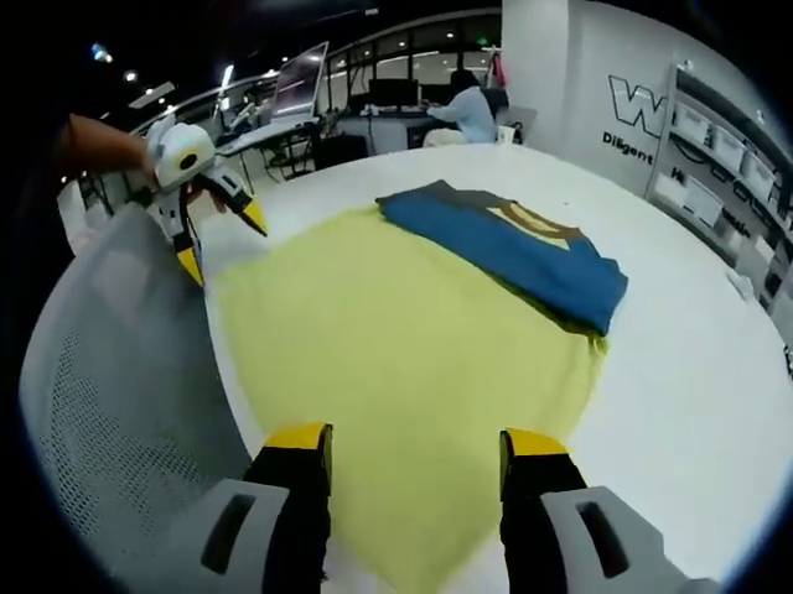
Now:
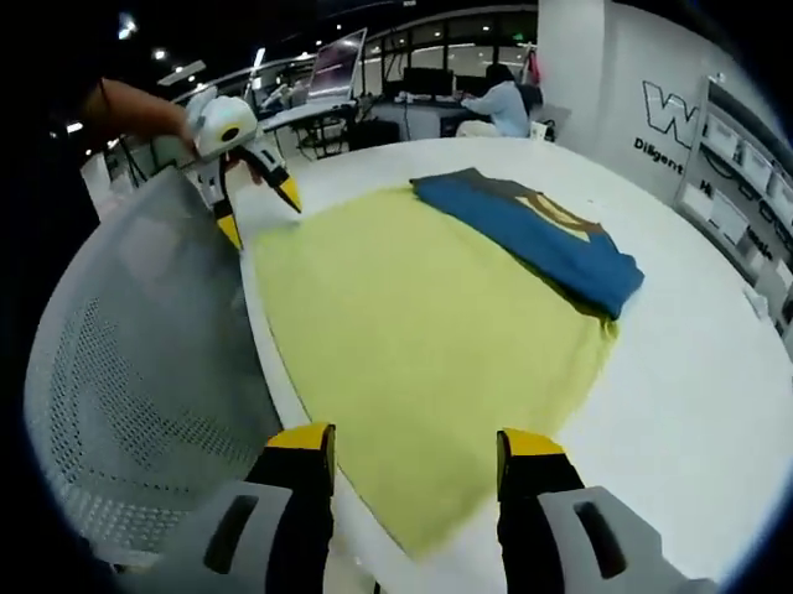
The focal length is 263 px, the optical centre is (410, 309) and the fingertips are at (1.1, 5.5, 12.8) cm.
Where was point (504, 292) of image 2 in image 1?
[483, 317]
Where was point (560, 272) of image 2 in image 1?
[541, 288]
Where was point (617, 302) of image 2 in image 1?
[604, 316]
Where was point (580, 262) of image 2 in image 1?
[561, 274]
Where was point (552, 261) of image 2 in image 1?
[530, 276]
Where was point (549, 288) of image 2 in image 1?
[530, 307]
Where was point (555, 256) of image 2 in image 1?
[534, 270]
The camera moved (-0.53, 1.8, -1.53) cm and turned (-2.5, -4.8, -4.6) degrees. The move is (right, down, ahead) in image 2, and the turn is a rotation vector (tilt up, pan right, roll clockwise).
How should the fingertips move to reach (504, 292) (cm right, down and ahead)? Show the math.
Match in image 1: (483, 317)
Lens distortion: too large to triangulate
Depth ~ 22.8 cm
Right of the camera ~ 8.5 cm
Down from the camera ~ -1.6 cm
From the fingertips = (right, down, depth) - fingertips = (8.5, -1.6, 22.8) - (1.1, 5.5, 12.8) = (7.4, -7.1, 10.0) cm
Between the fingers? no
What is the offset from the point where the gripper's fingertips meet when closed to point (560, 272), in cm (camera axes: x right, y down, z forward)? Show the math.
Match in image 1: (541, 288)
Lens distortion: too large to triangulate
Depth ~ 24.0 cm
Right of the camera ~ 15.6 cm
Down from the camera ~ -3.9 cm
From the fingertips = (right, down, depth) - fingertips = (15.6, -3.9, 24.0) - (1.1, 5.5, 12.8) = (14.5, -9.4, 11.2) cm
Between the fingers? no
